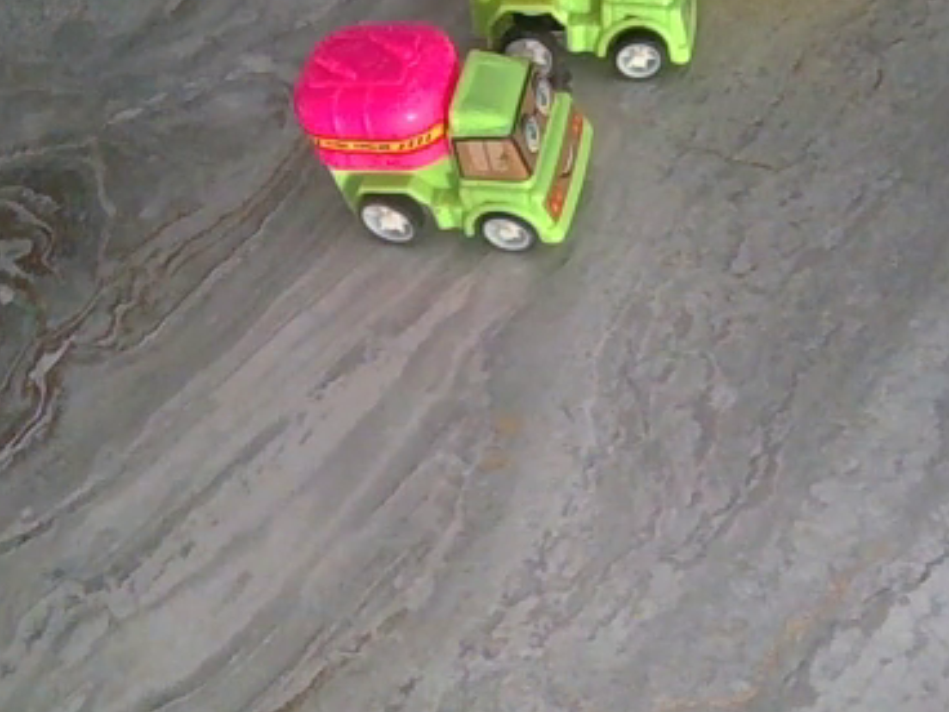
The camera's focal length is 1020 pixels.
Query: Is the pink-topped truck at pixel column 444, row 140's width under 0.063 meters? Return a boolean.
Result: true
